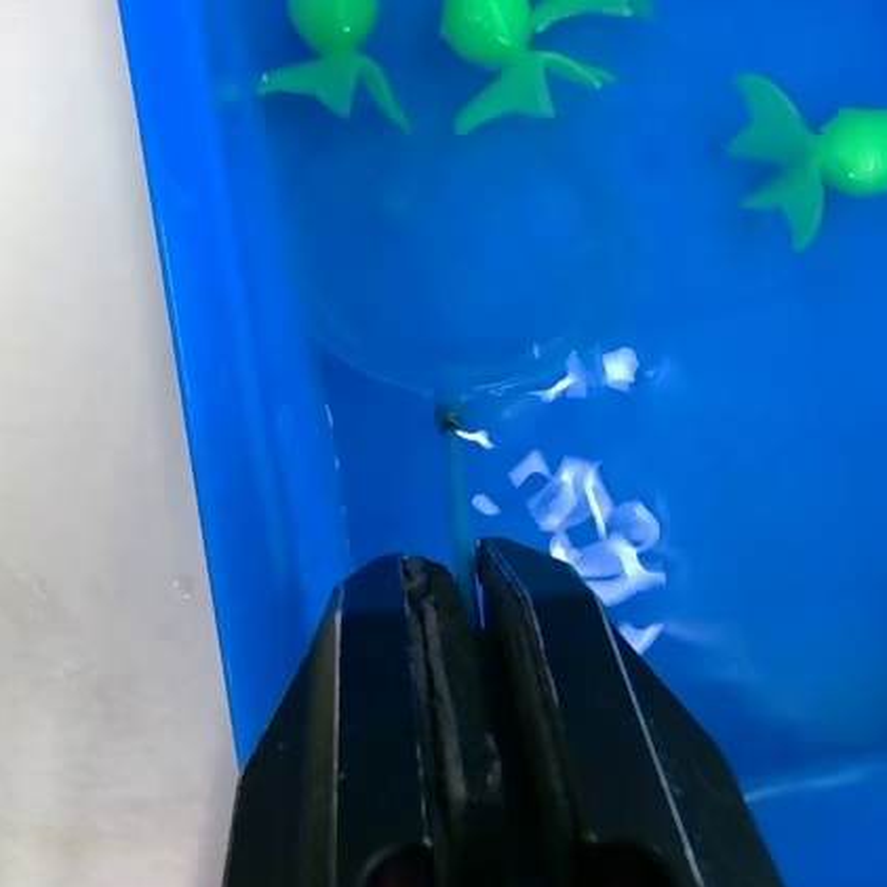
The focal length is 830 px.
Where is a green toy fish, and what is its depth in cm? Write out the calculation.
Position in the image: (866, 152)
Edge pixels: (799, 250), (832, 119)
Size in the image = √((832 - 799)² + (250 - 119)²) = 135 px
True size ≈ 2.5 cm
Distance = focal length · true size / size in the image = 830 · 2.5 / 135 = 15.4 cm
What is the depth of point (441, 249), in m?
0.153
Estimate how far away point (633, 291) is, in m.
0.153
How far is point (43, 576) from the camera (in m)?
0.160
